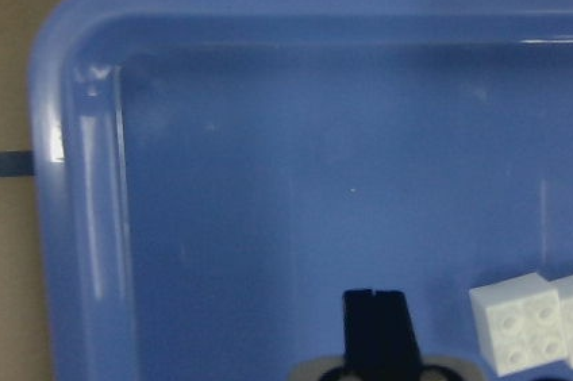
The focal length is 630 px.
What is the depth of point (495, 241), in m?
0.273
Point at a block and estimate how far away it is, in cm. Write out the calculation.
Location: (516, 311)
Endpoints: (478, 335), (559, 313)
Span in the image = sqrt((559 - 478)^2 + (335 - 313)^2) = 84 px
Physical span: about 3.4 cm
Depth = focal length * physical span / span in the image = 630 * 3.4 / 84 = 25.5 cm
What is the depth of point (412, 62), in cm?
25.9
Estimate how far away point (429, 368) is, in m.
0.116
